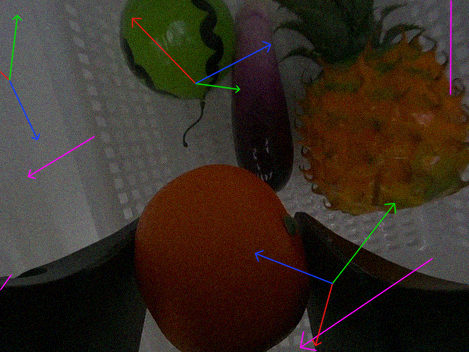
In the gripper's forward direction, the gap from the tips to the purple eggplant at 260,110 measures 9.1 centimetres.
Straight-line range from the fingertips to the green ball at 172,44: 11.6 centimetres.
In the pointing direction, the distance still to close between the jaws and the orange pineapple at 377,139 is 3.3 centimetres.
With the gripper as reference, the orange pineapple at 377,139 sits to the right.
